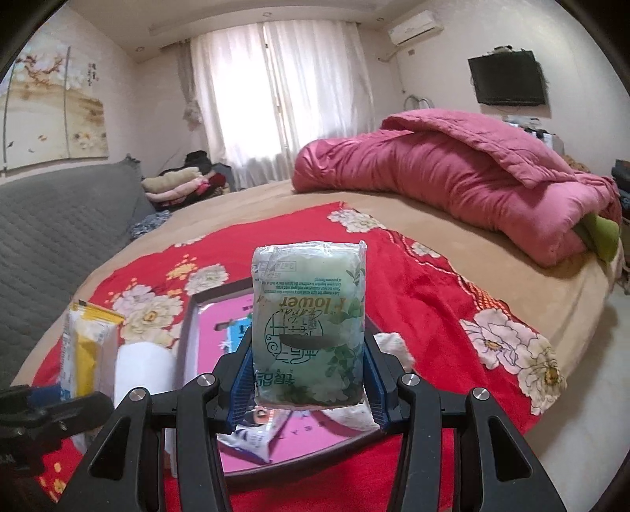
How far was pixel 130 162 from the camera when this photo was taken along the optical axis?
4.765 feet

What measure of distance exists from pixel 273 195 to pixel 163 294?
0.92 m

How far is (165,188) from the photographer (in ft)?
5.44

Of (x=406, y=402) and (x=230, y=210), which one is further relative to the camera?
(x=230, y=210)

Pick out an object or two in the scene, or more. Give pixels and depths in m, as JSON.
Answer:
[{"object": "small wrapper", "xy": [252, 439], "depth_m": 0.158}]

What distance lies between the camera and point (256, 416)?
0.18 m

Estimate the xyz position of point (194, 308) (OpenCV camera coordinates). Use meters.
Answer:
(-0.188, 0.063, 0.358)

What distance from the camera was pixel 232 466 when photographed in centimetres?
14.9

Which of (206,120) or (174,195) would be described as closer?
(174,195)

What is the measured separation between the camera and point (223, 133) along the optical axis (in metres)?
2.33

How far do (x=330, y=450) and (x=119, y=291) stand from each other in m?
0.68

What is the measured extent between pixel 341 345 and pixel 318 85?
3.23 metres

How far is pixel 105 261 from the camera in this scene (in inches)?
35.56

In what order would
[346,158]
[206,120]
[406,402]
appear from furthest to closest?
[206,120] > [346,158] > [406,402]

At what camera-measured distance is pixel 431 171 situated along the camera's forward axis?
0.59 m

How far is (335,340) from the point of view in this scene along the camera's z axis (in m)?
0.10

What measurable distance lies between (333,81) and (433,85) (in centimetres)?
125.3

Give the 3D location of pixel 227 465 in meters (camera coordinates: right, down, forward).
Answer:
(-0.072, 0.169, 0.150)
